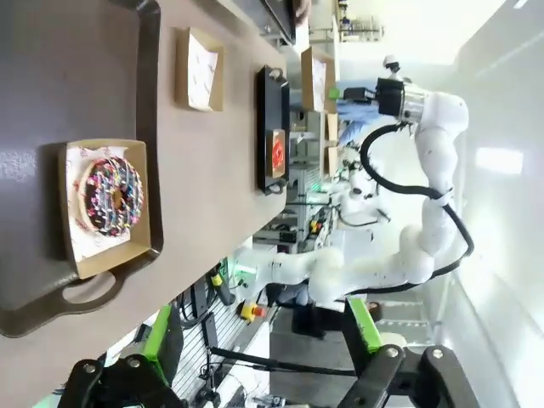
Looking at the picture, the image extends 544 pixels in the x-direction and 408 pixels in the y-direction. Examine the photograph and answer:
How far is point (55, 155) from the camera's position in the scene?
27.3 centimetres

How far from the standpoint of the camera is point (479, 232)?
306.4 centimetres

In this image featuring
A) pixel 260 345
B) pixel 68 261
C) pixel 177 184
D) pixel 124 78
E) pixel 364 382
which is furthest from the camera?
pixel 260 345

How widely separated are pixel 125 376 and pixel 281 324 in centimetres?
413.6

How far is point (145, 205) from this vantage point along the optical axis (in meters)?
0.384

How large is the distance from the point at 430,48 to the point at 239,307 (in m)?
4.591

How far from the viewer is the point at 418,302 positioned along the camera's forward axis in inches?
185.91

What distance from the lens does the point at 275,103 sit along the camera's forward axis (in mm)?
1007

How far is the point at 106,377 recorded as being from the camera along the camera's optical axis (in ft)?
0.266

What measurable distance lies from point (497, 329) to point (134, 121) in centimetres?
338.5

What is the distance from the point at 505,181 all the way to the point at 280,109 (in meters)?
2.813

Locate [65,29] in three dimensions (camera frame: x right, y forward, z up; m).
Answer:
(-0.234, 0.248, 0.202)

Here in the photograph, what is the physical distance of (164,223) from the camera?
48.7 cm

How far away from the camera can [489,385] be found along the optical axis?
2.149 m

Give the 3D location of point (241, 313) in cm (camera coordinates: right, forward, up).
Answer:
(-12.1, 119.7, -42.6)

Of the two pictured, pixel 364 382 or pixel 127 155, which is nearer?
pixel 364 382

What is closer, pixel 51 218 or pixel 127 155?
pixel 51 218

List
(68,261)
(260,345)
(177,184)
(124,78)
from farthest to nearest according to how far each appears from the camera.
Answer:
(260,345) > (177,184) > (124,78) > (68,261)

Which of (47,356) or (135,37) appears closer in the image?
(47,356)

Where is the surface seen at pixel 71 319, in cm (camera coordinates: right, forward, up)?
(-23.9, 29.7, -13.3)

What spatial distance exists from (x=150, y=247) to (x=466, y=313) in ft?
12.963

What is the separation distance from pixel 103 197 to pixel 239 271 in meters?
0.840

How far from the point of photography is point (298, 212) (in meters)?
2.537
